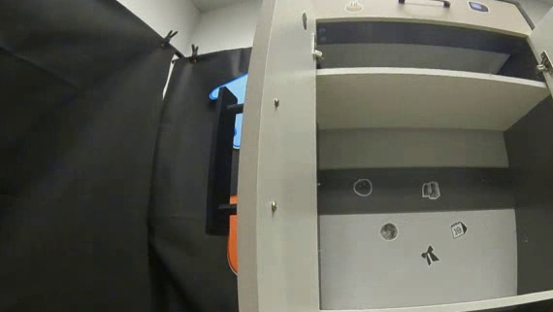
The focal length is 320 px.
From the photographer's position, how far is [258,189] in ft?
0.673

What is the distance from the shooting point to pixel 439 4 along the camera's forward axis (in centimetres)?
56.1

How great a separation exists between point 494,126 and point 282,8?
62.9 cm

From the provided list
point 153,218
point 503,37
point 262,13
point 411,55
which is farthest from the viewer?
point 153,218

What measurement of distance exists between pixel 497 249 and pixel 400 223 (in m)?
0.265

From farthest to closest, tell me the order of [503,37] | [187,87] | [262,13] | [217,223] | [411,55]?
[187,87]
[411,55]
[503,37]
[262,13]
[217,223]

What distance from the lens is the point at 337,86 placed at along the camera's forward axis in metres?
0.568

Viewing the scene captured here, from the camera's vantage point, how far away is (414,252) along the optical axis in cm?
62.0

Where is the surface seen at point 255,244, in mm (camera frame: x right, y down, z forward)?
(-14, 62, 189)

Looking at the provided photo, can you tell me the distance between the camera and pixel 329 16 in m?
0.592

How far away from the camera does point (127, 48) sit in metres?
0.927

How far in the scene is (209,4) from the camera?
6.333ft

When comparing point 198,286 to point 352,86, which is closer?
point 352,86

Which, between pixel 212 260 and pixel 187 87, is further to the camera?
pixel 187 87

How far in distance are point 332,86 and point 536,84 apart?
0.410m

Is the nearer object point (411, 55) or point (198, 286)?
point (411, 55)

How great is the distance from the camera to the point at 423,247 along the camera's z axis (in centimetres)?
61.9

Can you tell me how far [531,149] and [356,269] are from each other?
520 mm

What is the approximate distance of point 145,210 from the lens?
906 millimetres

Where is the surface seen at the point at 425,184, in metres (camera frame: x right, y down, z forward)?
(0.344, 0.065, 0.659)

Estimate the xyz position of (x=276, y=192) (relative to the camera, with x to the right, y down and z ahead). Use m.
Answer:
(-0.001, 0.033, 0.245)

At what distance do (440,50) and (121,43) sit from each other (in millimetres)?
949

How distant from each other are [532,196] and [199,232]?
919 mm
